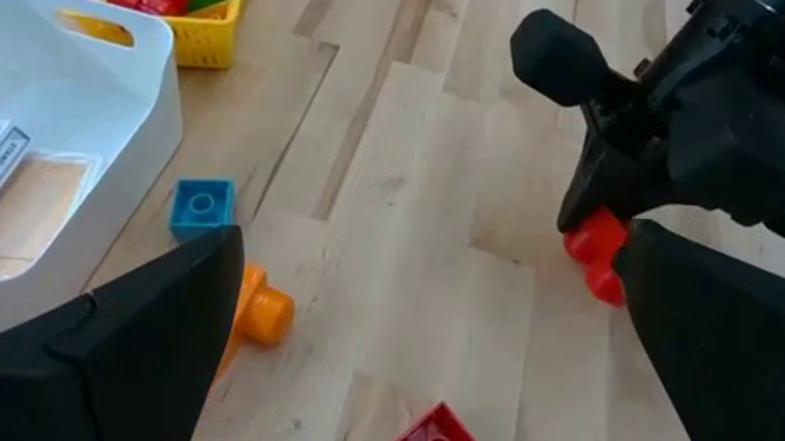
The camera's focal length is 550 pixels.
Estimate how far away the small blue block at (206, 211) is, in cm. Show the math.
Actual size ≈ 3.6 cm
Edge pixels: (172, 211), (233, 211)
Apparent size = 233 - 172 = 61 px
Depth = focal length * actual size / apparent size = 550 * 3.6 / 61 = 32.5 cm
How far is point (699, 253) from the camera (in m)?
0.09
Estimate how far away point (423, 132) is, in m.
0.39
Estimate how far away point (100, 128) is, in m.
0.36
